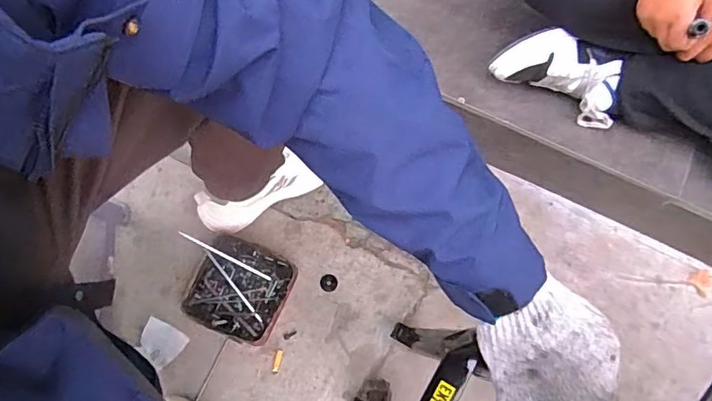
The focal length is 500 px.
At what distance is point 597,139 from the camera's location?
833 millimetres

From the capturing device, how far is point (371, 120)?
0.312 meters

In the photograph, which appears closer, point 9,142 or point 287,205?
point 9,142

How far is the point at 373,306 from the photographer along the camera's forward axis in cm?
87.4

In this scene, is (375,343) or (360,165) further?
(375,343)

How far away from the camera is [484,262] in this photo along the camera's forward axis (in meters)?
0.352

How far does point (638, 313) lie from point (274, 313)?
619 millimetres

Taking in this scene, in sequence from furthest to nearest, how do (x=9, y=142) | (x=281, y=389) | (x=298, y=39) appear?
(x=281, y=389)
(x=298, y=39)
(x=9, y=142)

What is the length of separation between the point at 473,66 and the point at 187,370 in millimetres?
715

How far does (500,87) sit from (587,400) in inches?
24.27

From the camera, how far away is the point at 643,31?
702mm

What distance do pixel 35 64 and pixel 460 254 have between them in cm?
26.7

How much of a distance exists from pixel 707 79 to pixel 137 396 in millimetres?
808

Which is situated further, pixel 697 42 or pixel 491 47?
pixel 491 47

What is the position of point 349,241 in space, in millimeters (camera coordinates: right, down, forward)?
(-12, 74, 911)

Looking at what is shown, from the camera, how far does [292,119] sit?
1.053ft

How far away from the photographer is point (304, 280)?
886 millimetres

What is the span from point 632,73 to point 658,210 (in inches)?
9.25

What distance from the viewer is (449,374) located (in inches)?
18.11

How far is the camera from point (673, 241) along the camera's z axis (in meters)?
0.919

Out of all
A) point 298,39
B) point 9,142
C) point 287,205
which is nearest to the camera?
point 9,142

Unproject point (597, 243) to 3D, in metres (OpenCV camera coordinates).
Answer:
(0.432, 0.077, 0.918)

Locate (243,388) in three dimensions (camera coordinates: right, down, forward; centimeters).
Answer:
(-18.9, 31.4, 83.1)
